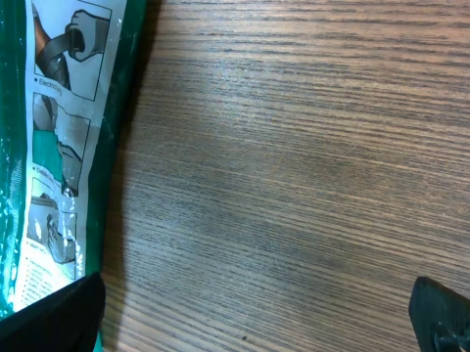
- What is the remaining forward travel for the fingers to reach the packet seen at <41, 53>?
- 3.4 in or so.
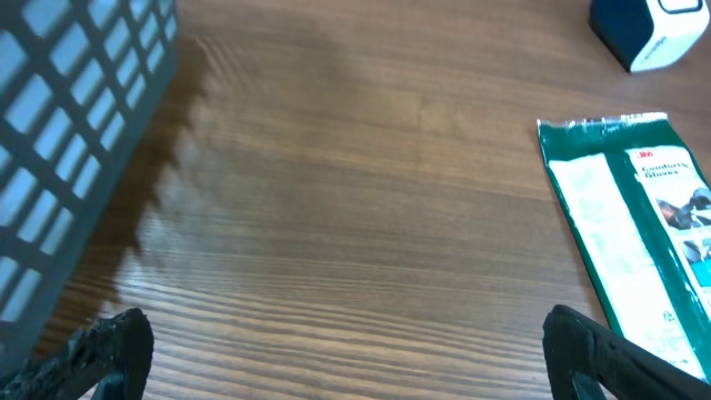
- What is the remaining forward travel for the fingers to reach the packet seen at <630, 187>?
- 8.9 in or so.
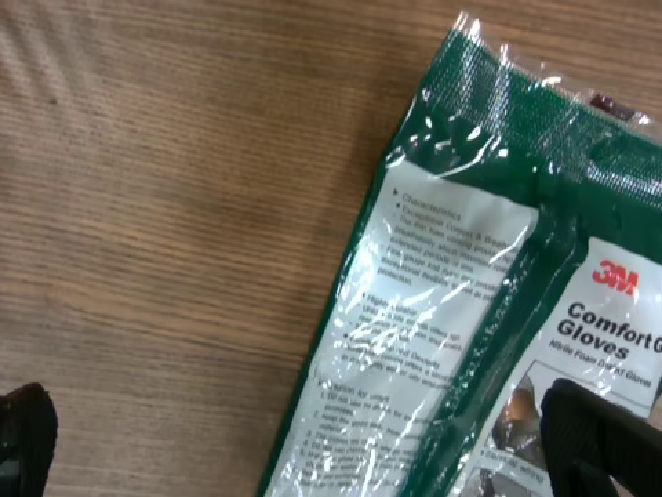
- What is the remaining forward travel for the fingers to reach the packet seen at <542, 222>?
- 2.7 in or so.
